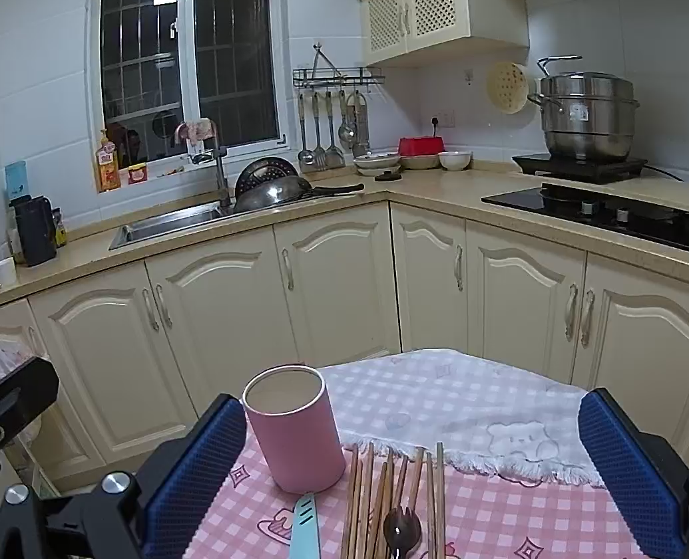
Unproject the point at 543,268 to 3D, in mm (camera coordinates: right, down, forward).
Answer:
(470, -26, 897)

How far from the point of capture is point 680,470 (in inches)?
2.28

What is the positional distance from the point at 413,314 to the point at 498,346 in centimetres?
45.2

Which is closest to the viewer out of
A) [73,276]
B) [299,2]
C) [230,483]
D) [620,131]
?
[230,483]

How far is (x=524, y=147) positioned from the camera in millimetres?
1498

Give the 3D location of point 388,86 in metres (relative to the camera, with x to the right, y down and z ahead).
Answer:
(0.195, -0.980, 1.923)

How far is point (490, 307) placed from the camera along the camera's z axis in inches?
43.82

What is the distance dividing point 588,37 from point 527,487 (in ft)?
4.709

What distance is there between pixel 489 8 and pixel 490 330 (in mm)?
1130

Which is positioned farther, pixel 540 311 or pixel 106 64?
pixel 106 64

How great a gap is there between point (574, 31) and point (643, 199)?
0.823 m

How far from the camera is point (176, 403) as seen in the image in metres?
1.317

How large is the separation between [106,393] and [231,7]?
1690 mm

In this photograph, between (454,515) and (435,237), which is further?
(435,237)

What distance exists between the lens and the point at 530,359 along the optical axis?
101.1cm

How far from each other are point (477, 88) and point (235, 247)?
1.237m

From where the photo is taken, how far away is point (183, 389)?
1.315 meters

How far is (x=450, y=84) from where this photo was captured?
1.766 meters

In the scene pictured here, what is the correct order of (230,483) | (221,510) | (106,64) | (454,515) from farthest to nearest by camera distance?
1. (106,64)
2. (230,483)
3. (221,510)
4. (454,515)

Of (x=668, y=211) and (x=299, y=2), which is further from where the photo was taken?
(x=299, y=2)

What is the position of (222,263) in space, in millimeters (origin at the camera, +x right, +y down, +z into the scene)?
(-388, -50, 1267)

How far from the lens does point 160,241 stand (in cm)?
116.2

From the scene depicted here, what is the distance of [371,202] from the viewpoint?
143.4 centimetres
